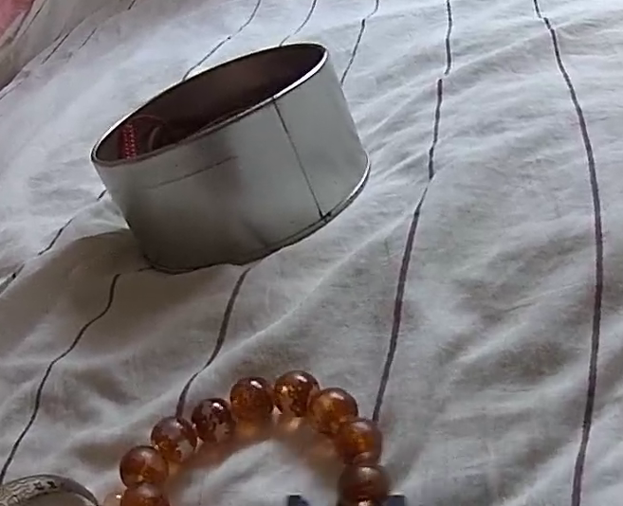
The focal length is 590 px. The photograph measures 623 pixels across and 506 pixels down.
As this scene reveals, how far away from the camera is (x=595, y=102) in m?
0.20

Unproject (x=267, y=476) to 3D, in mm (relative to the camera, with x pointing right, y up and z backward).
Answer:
(-10, -51, -128)

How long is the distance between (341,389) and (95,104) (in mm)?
306

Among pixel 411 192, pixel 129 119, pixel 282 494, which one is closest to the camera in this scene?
pixel 282 494

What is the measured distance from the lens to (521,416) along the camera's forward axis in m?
0.12

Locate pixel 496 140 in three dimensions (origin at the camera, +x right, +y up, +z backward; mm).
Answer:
(64, 41, -197)

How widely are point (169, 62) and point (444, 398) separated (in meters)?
0.35

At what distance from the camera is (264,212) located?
0.635 feet

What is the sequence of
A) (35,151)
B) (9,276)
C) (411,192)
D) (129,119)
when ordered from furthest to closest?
(35,151) → (129,119) → (9,276) → (411,192)

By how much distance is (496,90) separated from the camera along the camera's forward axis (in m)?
0.23

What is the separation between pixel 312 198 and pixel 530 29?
0.18 m

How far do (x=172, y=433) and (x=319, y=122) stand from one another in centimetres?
11.2

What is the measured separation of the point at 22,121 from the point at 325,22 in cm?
24.2

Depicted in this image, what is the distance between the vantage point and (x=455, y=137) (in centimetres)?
20.9

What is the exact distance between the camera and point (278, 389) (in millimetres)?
141

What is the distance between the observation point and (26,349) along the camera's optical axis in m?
0.19

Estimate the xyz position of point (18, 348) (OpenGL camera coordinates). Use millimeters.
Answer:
(-108, -30, -194)

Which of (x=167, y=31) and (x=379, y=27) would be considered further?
(x=167, y=31)

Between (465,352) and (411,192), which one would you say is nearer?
(465,352)

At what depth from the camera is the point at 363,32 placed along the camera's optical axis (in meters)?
0.35

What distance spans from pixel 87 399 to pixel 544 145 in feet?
0.55

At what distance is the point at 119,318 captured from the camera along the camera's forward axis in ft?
0.62
